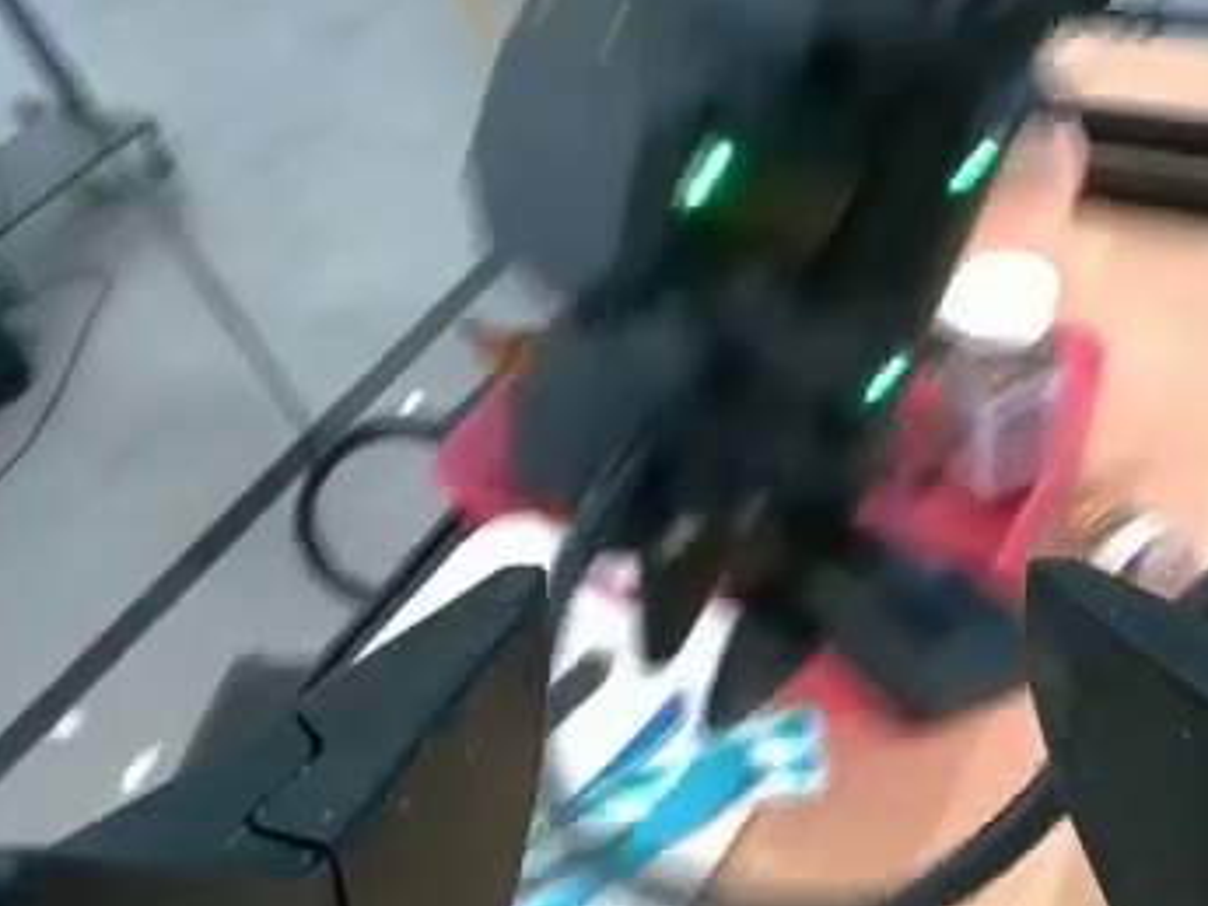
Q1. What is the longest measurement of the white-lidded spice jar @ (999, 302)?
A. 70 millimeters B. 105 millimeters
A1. B

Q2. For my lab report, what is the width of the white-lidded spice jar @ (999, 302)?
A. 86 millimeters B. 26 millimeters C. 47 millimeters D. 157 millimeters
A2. C

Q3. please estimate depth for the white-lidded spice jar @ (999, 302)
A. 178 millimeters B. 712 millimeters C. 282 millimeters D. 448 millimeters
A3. D

